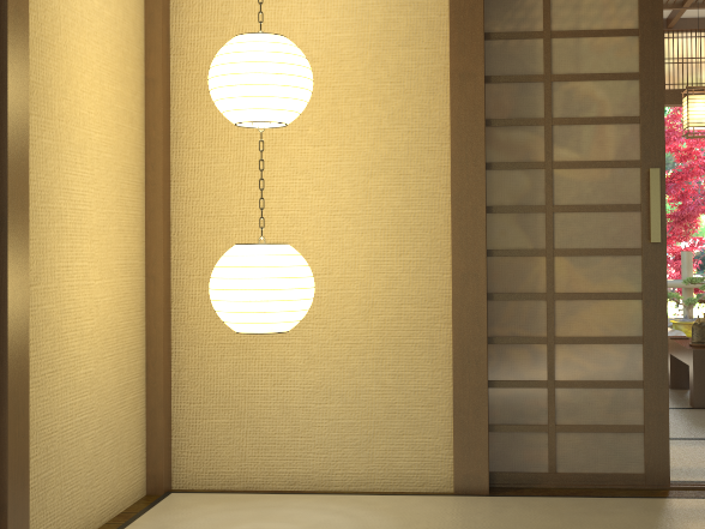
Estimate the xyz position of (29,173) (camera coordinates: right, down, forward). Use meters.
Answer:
(-0.98, -0.28, 3.29)

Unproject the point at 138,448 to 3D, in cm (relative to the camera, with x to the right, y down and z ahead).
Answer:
(-84, 72, 427)

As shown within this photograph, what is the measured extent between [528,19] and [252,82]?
4.63 ft

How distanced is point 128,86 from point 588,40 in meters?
1.86

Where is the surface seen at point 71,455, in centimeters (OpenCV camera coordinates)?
(-93, 63, 362)

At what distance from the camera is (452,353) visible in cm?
423

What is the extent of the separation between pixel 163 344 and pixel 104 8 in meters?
1.34

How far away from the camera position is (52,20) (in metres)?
3.45

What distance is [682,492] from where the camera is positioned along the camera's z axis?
4.20 metres

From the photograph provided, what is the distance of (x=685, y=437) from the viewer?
17.6 ft

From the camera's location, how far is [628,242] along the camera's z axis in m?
4.31

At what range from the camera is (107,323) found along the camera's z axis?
3938 mm

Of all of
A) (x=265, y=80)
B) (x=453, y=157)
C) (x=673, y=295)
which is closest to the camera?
(x=265, y=80)

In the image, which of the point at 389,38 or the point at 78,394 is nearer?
the point at 78,394

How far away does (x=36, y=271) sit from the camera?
132 inches

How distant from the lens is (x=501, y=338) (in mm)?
4376

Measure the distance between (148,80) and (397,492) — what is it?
1.94 meters

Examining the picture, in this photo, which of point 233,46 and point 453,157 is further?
point 453,157

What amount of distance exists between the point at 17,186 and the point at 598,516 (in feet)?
7.49

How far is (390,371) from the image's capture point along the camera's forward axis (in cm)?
432

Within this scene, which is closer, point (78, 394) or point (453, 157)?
point (78, 394)

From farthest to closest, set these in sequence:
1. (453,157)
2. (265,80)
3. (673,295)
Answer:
(673,295), (453,157), (265,80)

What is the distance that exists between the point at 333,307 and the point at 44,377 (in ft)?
4.27
